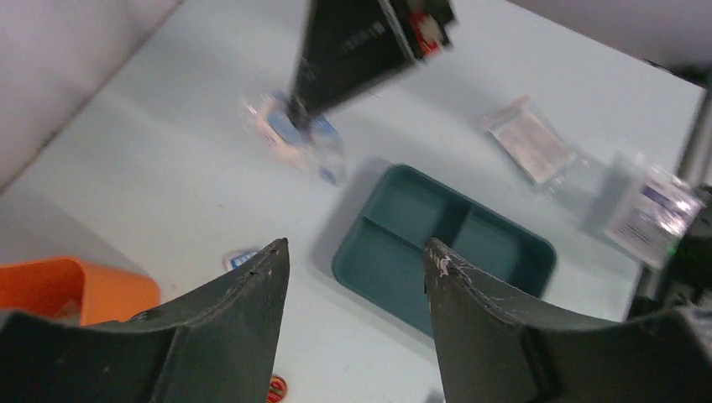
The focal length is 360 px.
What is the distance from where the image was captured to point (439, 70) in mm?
497

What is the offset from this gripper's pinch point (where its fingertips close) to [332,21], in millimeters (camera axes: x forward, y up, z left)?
(27, 107, 11)

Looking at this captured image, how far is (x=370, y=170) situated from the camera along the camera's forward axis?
450mm

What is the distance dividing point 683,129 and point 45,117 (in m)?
0.82

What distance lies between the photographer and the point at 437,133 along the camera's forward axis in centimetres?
46.7

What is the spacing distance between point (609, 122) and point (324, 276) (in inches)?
16.70

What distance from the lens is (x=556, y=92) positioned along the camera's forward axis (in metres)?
0.49

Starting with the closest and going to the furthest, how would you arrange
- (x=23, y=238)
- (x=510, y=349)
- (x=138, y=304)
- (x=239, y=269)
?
(x=510, y=349) → (x=239, y=269) → (x=138, y=304) → (x=23, y=238)

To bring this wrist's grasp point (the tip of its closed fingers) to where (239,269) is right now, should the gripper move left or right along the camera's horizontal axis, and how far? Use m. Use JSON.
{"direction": "left", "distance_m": 0.034}

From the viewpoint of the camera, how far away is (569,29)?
1.713 feet

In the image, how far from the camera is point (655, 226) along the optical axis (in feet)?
1.34

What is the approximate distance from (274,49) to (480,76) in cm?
28.8

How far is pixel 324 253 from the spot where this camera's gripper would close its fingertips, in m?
0.28

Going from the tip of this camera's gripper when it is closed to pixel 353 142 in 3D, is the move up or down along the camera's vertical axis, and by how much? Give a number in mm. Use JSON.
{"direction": "up", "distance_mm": 95}

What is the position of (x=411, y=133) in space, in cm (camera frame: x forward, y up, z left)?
(46.6, 8.8, -6.8)

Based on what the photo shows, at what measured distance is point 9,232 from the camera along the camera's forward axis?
0.42 metres

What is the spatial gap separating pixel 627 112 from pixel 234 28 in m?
0.56

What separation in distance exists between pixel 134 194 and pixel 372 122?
1.007 feet

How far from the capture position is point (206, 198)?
43.6 centimetres

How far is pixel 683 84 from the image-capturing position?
1.632 ft

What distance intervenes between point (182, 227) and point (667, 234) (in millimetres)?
561

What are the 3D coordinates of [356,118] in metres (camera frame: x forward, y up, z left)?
(0.472, 0.108, 0.003)

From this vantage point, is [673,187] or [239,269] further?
[673,187]

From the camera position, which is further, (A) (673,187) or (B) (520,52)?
(B) (520,52)

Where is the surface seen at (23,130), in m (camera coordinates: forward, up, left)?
(0.430, 0.086, 0.403)

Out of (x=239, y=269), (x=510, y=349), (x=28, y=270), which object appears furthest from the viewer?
(x=28, y=270)

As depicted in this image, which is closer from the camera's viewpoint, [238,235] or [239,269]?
[239,269]
